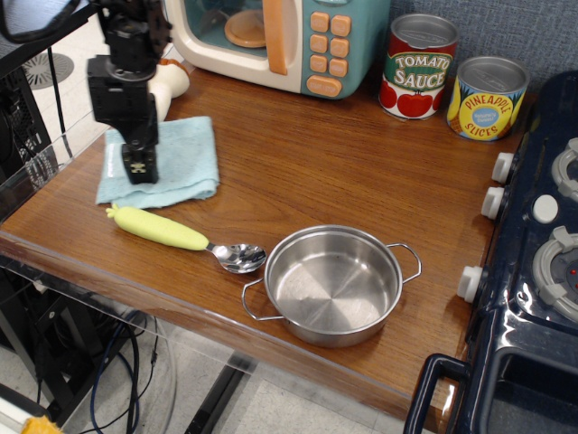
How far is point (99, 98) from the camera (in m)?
0.454
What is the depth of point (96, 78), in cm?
43.9
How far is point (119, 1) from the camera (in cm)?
36.0
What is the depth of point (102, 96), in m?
0.453
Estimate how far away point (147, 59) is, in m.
0.440
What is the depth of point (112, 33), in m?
0.420
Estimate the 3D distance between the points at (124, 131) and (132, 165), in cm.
2.9
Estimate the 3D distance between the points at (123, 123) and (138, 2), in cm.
11.7
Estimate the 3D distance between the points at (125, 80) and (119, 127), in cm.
4.4
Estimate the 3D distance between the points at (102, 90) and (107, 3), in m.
0.089
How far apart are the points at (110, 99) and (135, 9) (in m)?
0.098
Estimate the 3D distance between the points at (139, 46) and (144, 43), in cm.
0.6
